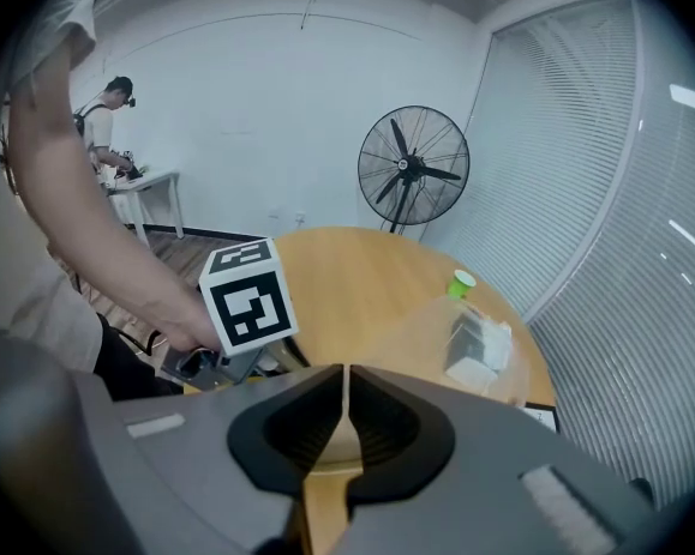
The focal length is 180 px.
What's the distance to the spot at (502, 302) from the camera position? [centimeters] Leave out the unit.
57.6
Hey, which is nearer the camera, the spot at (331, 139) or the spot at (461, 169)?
spot at (461, 169)
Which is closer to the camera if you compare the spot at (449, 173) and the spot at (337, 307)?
spot at (337, 307)
